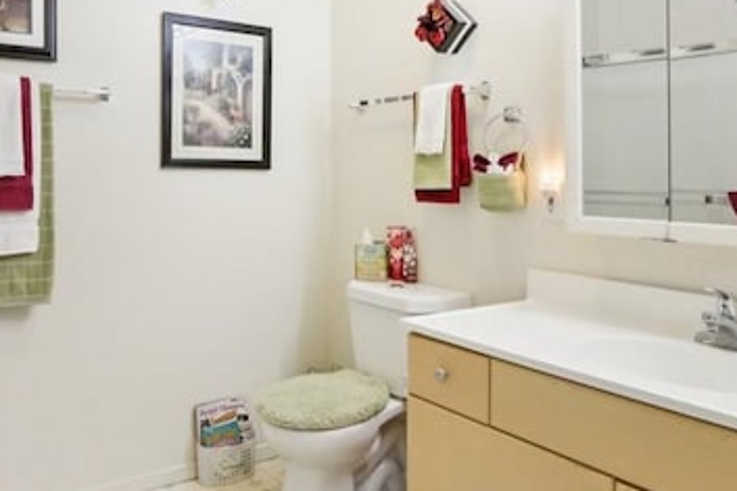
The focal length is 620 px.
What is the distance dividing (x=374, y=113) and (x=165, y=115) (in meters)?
0.84

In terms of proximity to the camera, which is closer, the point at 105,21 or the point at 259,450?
the point at 105,21

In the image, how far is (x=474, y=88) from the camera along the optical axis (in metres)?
2.10

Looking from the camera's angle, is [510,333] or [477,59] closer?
[510,333]

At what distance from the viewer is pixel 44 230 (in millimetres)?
1916

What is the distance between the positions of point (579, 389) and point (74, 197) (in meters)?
1.65

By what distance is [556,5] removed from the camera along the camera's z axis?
6.24 ft

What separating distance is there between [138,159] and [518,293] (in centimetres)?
138

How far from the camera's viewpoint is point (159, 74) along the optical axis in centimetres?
219

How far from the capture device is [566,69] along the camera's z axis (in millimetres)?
1783

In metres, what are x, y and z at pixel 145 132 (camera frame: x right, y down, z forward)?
(-0.83, -0.42, 2.18)

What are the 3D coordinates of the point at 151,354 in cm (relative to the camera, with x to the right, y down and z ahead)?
(-82, 41, 229)

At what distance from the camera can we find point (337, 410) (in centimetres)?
197

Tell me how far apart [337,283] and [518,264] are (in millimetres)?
944

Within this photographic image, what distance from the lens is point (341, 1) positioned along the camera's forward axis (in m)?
2.62

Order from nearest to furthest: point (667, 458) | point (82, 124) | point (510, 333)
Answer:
point (667, 458), point (510, 333), point (82, 124)

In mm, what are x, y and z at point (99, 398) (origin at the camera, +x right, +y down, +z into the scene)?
(-973, 547, 2175)

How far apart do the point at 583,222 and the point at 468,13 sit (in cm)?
83

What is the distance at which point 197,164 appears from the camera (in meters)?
2.33

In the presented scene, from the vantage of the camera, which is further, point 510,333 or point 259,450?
point 259,450

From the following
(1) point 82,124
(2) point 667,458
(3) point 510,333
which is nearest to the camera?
(2) point 667,458

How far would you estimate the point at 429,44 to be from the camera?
225 cm

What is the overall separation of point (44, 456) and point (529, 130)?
75.9 inches
